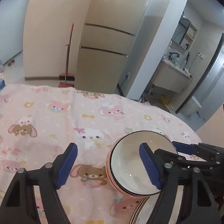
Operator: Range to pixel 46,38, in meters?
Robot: Close to 0.95 meters.
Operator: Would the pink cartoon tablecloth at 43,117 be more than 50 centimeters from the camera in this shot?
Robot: no
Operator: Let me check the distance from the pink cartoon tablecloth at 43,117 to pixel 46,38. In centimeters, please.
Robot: I get 141 centimeters.
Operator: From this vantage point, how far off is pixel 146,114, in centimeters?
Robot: That's 38 centimeters.
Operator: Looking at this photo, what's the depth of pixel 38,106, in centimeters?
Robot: Approximately 25 centimeters.
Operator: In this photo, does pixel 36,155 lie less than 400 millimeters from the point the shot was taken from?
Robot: yes
